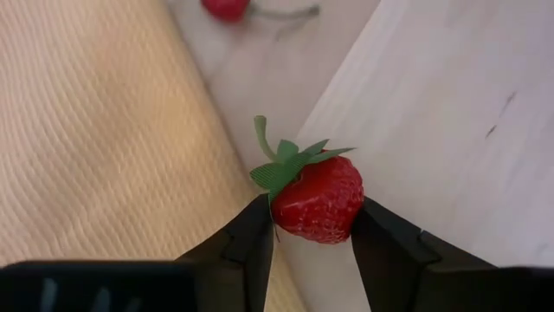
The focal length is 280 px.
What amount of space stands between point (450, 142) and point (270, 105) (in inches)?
3.36

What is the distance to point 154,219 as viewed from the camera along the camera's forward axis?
11.5cm

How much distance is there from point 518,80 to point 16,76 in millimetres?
221

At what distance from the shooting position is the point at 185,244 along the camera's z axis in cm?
11.5

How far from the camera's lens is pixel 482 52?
13.0cm

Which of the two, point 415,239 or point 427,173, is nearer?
point 415,239

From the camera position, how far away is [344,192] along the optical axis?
9.1cm

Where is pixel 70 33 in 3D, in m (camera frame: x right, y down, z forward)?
(-0.088, -0.052, 0.116)

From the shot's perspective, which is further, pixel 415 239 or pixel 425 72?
pixel 425 72

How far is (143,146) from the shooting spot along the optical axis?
0.379ft

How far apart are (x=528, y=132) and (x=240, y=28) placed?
0.143m

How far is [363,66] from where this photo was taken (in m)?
0.131

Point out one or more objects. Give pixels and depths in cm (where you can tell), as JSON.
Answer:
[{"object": "cherry", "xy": [227, 9]}, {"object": "small red strawberry", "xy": [319, 198], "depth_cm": 9.0}]

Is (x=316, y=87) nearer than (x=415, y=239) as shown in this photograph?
No

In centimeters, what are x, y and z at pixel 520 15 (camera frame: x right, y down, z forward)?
(11.3, -6.7, 13.0)

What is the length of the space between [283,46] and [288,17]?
0.014 m

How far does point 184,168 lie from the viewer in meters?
0.116

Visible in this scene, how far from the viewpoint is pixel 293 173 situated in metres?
0.101
